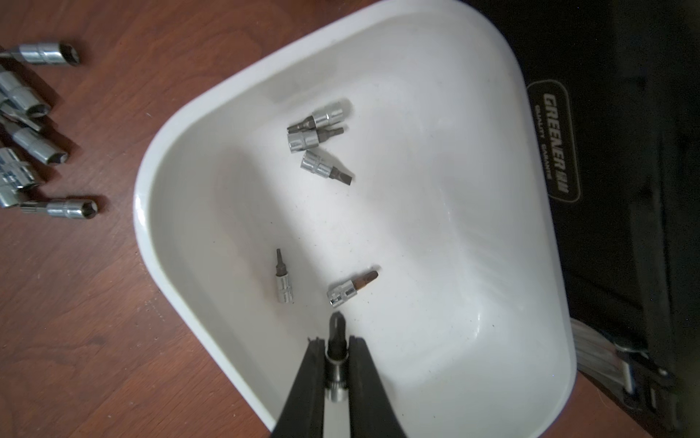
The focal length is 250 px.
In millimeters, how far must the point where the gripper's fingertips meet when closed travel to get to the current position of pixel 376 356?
126

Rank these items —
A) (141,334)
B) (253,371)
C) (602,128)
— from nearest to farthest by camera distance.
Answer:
(602,128) < (253,371) < (141,334)

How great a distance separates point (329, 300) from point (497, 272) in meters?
0.115

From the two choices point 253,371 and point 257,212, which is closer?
point 253,371

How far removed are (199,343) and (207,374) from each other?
0.087ft

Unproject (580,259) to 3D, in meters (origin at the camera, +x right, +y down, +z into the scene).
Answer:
(0.125, 0.021, 0.126)

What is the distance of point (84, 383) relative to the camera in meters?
0.172

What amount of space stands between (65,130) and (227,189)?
0.287ft

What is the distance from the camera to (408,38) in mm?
99

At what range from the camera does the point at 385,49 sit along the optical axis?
10.8 cm

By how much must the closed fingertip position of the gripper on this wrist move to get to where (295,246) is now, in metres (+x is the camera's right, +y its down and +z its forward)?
(-0.030, -0.031, 0.072)

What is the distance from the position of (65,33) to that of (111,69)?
0.023 m

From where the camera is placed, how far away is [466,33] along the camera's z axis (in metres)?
0.091

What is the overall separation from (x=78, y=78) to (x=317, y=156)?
0.129 m

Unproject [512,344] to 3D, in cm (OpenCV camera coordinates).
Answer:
(12.4, 8.5, 17.4)

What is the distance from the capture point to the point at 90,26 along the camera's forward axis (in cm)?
12.3

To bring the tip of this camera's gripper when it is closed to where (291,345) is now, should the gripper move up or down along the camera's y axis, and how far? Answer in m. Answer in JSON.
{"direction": "down", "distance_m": 0.040}

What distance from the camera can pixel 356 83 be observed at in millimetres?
138

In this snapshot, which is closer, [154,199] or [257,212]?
[154,199]

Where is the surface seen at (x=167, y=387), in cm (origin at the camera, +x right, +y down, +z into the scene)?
(-12.8, 11.9, 18.3)

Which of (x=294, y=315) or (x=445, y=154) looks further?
(x=294, y=315)

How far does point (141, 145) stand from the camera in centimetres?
14.0

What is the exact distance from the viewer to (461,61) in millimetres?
102

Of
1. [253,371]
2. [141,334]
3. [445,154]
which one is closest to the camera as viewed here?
[253,371]

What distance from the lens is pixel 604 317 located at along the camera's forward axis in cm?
13.0

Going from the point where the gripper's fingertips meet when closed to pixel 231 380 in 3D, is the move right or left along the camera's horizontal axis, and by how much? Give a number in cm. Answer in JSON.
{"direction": "left", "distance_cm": 4.9}

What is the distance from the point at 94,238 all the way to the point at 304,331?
14.5 cm
